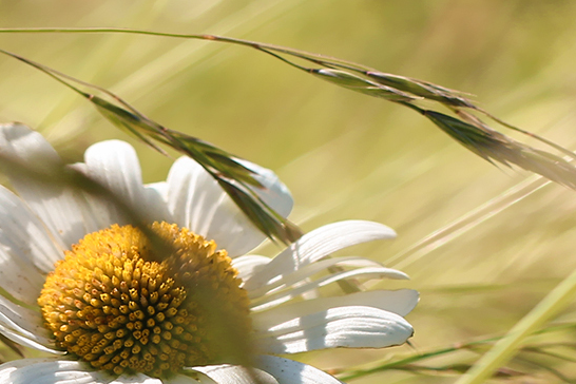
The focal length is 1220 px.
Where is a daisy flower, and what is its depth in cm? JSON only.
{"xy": [141, 306], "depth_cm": 10.7}
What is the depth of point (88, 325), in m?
0.106
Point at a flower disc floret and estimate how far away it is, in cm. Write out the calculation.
Pixel: (147, 302)
Opposite edges: (39, 294), (248, 307)
Apparent span = sqrt((248 - 39)^2 + (307 - 294)^2) = 209 px
Real span: about 1.8 cm
Depth = focal length * real span / apparent span = 1220 * 1.8 / 209 = 10.5 cm
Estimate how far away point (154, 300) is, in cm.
10.7
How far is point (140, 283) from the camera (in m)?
0.107
